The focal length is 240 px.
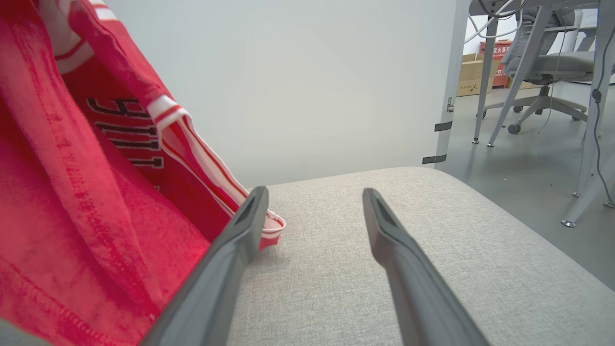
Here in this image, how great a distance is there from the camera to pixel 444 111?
2.005ft

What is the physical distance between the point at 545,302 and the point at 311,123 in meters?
0.524

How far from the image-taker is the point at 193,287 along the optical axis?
60 mm

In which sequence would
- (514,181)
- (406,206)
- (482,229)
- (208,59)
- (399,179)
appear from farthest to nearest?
(514,181) → (208,59) → (399,179) → (406,206) → (482,229)

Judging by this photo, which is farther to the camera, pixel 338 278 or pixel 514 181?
pixel 514 181

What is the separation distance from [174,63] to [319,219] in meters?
0.507

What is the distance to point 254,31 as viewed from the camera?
0.521m

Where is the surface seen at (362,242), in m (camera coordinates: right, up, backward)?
(0.072, -0.090, -0.299)

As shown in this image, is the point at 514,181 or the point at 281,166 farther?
the point at 514,181

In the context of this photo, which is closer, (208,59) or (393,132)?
(208,59)

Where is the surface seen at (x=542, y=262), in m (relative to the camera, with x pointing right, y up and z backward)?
(0.265, -0.101, -0.251)

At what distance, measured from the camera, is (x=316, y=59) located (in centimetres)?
54.9

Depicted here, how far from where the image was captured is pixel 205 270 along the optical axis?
0.214 feet

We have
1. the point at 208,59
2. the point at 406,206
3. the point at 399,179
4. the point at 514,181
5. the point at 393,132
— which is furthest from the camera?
the point at 514,181

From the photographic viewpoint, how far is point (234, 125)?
614mm

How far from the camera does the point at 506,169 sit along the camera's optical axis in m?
1.221

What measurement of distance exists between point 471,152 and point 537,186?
16.60 inches

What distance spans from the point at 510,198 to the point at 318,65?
1.061 meters

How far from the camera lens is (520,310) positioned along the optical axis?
0.207 meters

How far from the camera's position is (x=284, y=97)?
586 millimetres

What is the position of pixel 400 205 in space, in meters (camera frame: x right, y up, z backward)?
(0.148, -0.053, -0.366)

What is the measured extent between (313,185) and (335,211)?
110 millimetres

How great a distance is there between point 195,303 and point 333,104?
0.584 m
